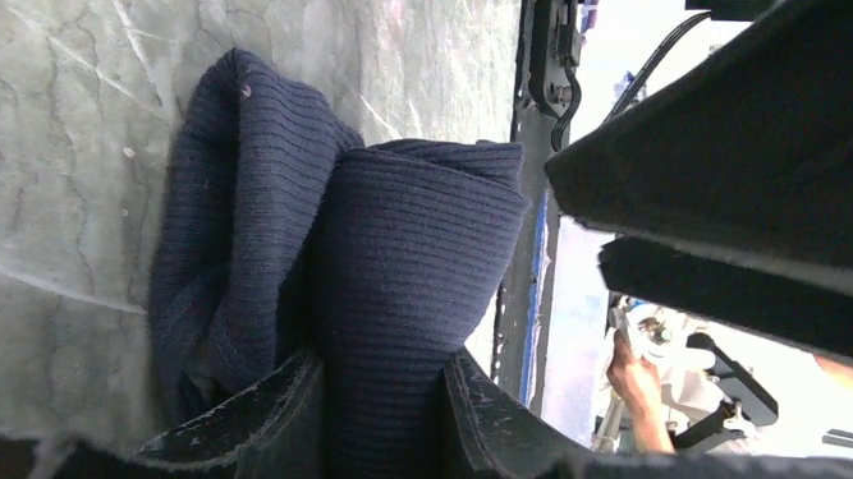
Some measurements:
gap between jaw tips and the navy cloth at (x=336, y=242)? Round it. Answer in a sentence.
The navy cloth is located 5 centimeters from the end effector's fingertips.
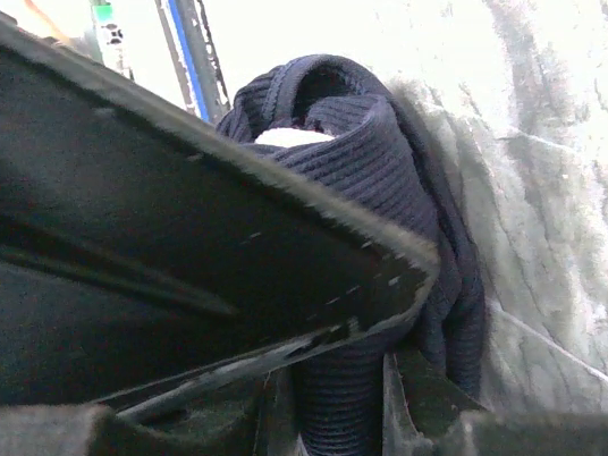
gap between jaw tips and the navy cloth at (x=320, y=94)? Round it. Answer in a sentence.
The navy cloth is located 7 centimeters from the end effector's fingertips.
